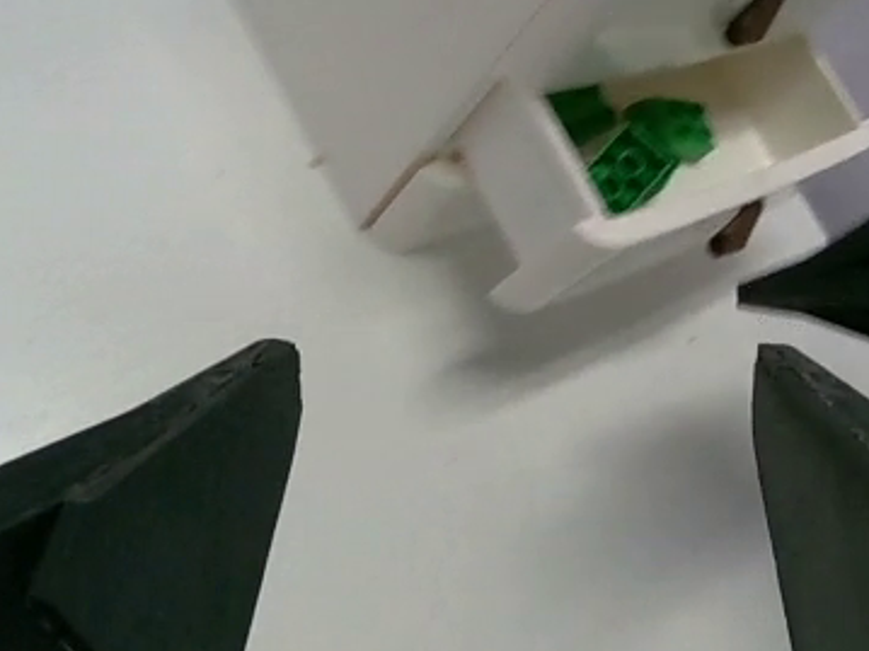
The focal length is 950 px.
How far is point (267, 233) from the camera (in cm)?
49.7
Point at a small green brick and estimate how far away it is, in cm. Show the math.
Position in the image: (674, 124)
Endpoints: (644, 100), (712, 149)
Apparent size = sqrt((712 - 644)^2 + (149 - 100)^2) = 84 px
True size: about 5.1 cm
Distance from the camera = focal length * true size / apparent size = 950 * 5.1 / 84 = 57.7 cm
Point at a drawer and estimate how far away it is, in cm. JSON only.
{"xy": [785, 119], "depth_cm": 61.2}
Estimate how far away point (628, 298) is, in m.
0.62
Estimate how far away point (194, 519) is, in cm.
10.8
